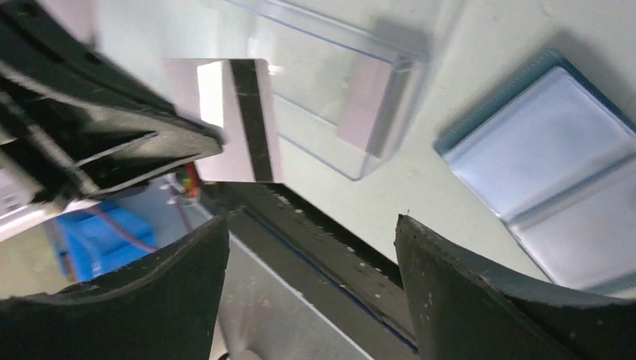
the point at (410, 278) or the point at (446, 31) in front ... The point at (410, 278).
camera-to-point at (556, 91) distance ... 21 centimeters.
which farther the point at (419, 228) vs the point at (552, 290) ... The point at (419, 228).
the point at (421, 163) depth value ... 30 centimeters.
